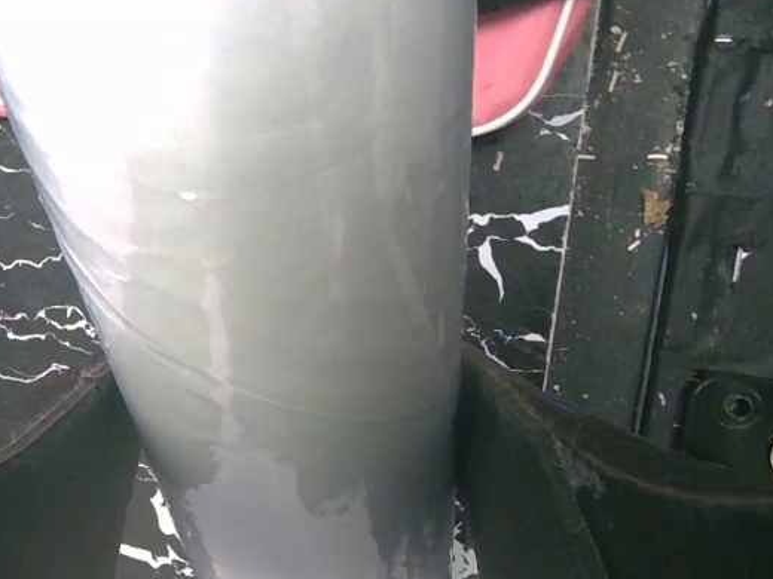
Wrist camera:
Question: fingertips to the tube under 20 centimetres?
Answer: yes

